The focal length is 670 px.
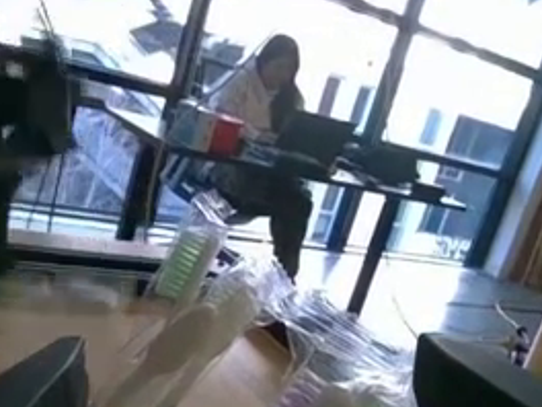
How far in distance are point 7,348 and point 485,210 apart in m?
4.84

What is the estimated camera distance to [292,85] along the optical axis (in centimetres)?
313.7

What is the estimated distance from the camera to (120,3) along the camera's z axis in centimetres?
346.0

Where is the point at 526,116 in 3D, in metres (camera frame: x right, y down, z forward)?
(1.801, -0.613, 4.967)

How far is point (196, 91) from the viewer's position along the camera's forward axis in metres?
3.78

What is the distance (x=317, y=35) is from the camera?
4.05m

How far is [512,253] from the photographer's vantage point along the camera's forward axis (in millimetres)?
4937

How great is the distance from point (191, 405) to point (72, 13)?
126.31 inches

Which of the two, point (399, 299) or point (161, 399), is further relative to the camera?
point (399, 299)

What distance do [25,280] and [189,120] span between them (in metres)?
1.73

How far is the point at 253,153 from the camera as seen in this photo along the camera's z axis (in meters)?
2.58

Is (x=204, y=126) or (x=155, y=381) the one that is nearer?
(x=155, y=381)

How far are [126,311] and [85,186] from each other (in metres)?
2.63

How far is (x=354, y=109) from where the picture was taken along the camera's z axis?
4290 mm

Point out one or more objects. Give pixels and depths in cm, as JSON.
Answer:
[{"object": "person", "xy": [261, 91], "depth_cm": 309.7}]

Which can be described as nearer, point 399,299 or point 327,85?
point 399,299

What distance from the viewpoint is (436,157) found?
4.72 metres

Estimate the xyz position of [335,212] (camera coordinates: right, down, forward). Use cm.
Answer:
(37.7, 5.9, 405.4)
